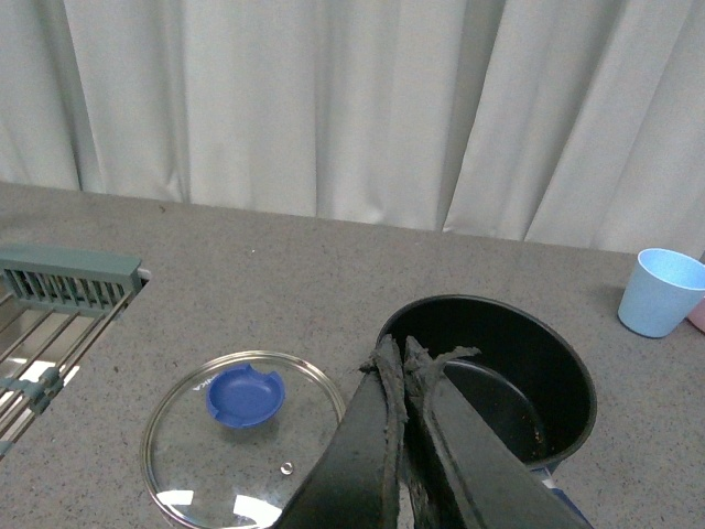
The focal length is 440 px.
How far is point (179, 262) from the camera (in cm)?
57.3
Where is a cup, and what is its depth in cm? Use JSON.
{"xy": [666, 281], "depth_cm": 46.3}
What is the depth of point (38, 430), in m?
0.370
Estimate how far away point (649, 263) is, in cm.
51.2
